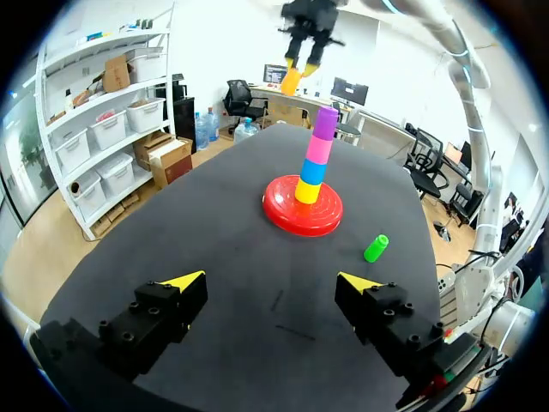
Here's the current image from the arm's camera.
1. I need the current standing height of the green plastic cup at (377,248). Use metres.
approx. 0.053m
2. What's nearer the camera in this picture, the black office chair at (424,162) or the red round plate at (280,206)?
the red round plate
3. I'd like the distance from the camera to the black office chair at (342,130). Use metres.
approx. 1.587m
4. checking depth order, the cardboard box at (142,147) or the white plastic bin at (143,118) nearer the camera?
the white plastic bin
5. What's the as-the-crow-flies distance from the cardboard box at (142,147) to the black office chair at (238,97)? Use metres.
approx. 1.570m
